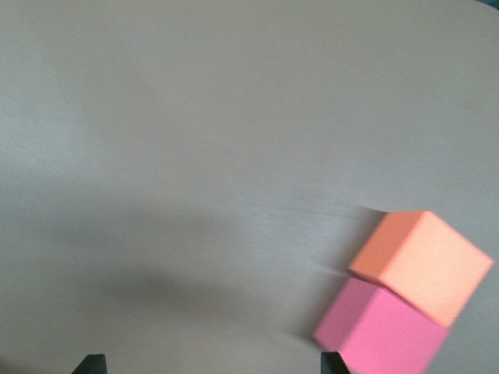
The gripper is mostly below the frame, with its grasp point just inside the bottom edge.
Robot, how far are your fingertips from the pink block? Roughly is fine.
About 15 centimeters straight-line.
